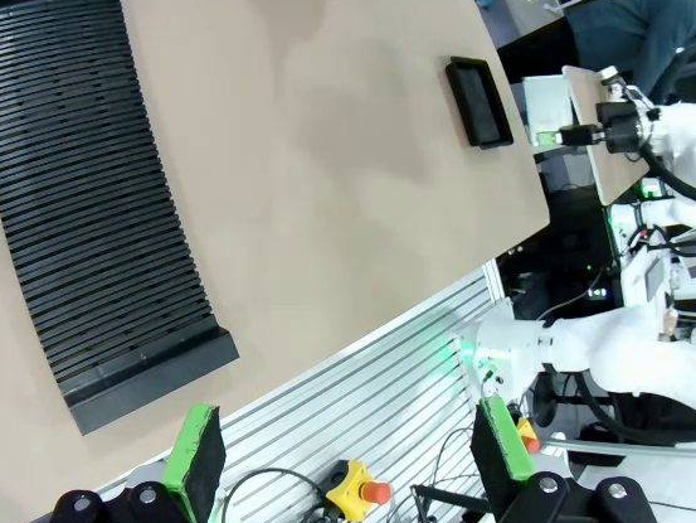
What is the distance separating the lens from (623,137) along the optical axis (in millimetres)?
631

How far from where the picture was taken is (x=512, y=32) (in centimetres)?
295.1

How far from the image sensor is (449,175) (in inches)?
30.93

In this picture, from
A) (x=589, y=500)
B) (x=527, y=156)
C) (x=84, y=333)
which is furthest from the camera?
(x=527, y=156)

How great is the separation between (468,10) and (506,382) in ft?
2.846

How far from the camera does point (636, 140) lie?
2.052 ft

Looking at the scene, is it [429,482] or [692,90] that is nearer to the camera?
[429,482]

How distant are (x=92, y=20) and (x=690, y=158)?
844 millimetres

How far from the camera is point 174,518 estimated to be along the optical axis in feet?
0.281

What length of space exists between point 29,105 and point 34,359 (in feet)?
0.819

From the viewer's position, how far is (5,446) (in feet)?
1.051

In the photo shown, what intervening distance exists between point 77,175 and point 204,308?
19.0 centimetres

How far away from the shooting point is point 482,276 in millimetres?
1068

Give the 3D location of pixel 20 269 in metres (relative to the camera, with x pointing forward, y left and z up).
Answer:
(0.347, 0.303, -0.003)

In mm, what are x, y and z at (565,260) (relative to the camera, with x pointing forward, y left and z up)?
(1939, -1000, 14)

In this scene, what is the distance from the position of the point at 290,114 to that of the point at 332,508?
0.610 metres

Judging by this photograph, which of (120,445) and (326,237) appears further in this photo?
(326,237)

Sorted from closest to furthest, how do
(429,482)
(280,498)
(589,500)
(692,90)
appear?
1. (589,500)
2. (280,498)
3. (429,482)
4. (692,90)

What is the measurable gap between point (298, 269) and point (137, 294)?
211 millimetres

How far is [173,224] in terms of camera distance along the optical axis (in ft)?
1.474

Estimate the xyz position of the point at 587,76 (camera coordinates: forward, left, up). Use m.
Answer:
(1.792, -1.097, 0.867)

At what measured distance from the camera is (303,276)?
1.867 ft

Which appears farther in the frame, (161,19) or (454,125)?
(454,125)
